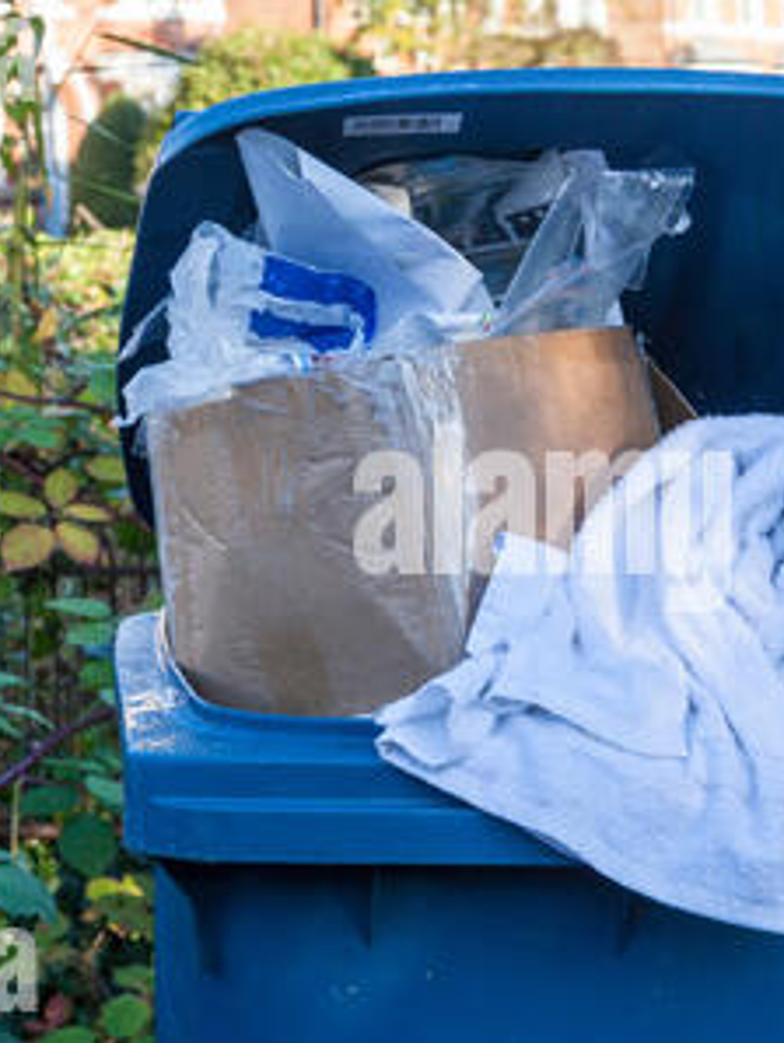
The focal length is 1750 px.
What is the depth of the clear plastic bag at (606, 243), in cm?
212.3
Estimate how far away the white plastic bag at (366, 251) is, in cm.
205.9
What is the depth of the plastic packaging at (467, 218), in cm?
223.4
